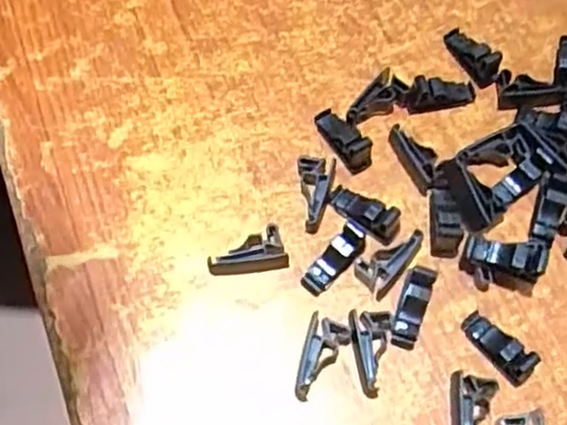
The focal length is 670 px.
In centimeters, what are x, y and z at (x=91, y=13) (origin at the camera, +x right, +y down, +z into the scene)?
(-8.7, -9.0, 30.9)

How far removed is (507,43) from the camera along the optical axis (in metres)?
0.31

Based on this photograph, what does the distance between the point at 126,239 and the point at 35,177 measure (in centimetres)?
4.6

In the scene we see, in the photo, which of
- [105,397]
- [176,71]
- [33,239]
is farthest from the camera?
[176,71]

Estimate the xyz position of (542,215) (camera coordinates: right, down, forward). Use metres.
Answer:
(0.105, 0.001, 0.270)

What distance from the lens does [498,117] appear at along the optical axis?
0.966ft

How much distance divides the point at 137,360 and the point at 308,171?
0.325ft

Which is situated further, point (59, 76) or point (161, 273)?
point (59, 76)

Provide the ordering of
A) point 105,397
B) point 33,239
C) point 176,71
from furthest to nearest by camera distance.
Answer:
point 176,71, point 33,239, point 105,397

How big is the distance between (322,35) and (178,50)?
0.214ft

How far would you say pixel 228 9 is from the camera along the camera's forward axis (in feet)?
1.02

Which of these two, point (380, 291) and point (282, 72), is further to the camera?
point (282, 72)

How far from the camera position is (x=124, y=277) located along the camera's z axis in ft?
0.86

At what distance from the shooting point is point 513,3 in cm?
32.1

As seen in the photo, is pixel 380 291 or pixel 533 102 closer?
pixel 380 291

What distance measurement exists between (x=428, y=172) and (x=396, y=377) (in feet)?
0.28

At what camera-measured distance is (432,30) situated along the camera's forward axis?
1.025 feet

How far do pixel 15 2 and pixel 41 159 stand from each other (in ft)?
0.27

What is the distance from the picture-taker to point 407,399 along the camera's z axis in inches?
9.76

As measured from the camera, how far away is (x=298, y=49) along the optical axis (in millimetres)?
305

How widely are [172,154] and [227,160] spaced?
0.90 inches

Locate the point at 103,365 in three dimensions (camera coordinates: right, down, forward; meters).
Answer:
(-0.065, 0.056, 0.248)

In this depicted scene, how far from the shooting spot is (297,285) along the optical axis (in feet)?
0.86
